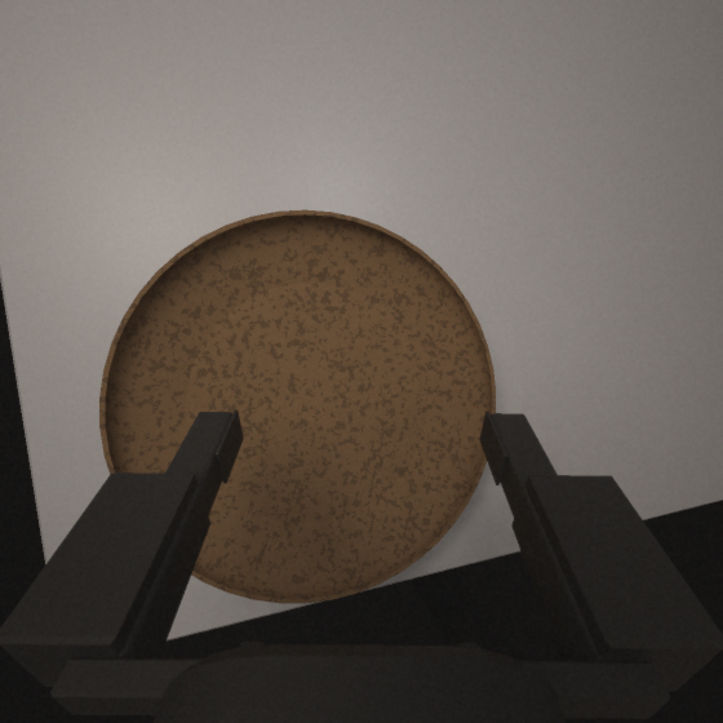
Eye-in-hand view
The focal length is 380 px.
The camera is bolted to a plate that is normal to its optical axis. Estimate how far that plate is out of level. Approx. 12°
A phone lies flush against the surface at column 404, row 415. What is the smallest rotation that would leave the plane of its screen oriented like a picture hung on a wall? Approx. 90°
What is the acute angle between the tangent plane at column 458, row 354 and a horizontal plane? Approx. 24°
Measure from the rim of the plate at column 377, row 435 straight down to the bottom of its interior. Approx. 2 cm
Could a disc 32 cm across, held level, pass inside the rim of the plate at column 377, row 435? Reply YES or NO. NO
